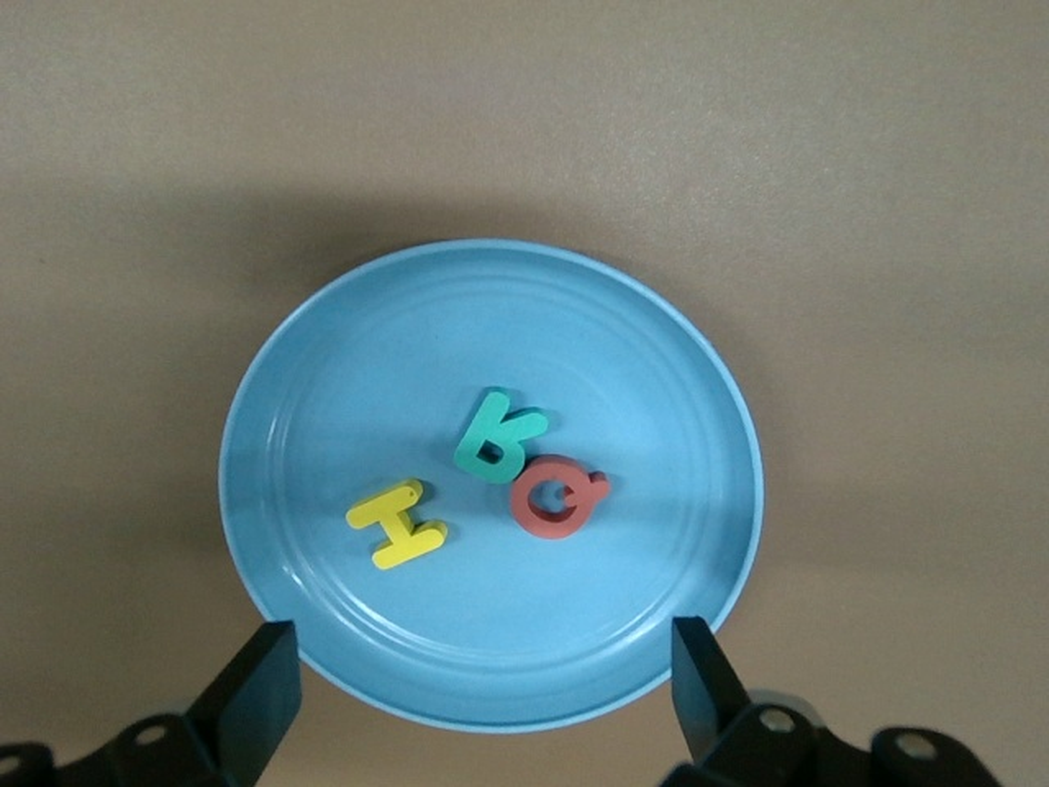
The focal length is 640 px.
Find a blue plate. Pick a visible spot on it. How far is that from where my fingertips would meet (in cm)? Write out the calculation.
Where the fingertips would meet: at (486, 627), depth ≈ 16.4 cm
Blue plate: at (623, 363), depth ≈ 23.0 cm
Forward = object depth - fingertip depth = 23.0 - 16.4 = 6.6 cm
Right of the fingertips ≈ 4.5 cm
Down from the fingertips ≈ -7.2 cm
Distance = √(forward² + right² + down²) = √(6.6² + 4.5² + (-7.2)²) = 10.8 cm
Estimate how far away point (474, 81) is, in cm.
21.0
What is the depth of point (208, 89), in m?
0.213
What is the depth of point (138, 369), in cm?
24.2
